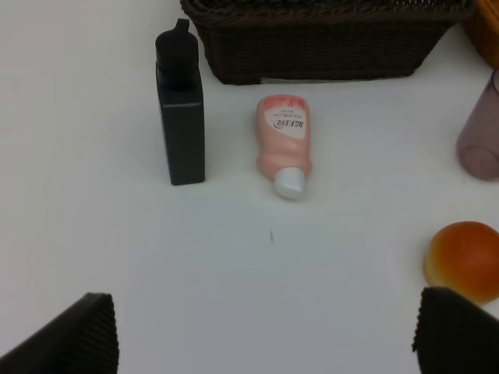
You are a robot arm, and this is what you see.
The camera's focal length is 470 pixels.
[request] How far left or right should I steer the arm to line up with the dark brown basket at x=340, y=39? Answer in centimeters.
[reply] 8.7 cm to the right
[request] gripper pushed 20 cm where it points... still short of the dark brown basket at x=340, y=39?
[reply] yes
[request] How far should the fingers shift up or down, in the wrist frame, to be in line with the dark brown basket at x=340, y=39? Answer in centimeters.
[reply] 2.7 cm up
